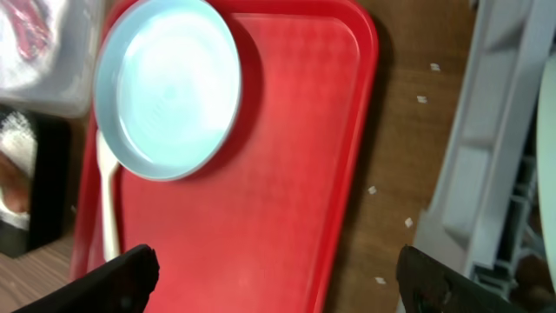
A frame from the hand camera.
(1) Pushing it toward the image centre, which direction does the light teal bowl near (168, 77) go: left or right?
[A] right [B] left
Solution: [A] right
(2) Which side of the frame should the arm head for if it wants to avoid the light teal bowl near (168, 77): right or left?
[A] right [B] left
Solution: [A] right
